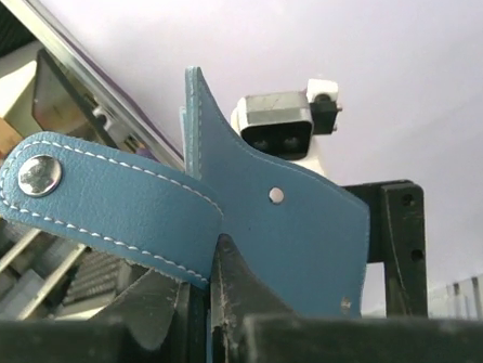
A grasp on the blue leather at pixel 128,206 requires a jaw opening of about 2.3 cm.
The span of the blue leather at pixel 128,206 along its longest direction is 5.2 cm.
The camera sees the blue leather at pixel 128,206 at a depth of 10.6 cm.
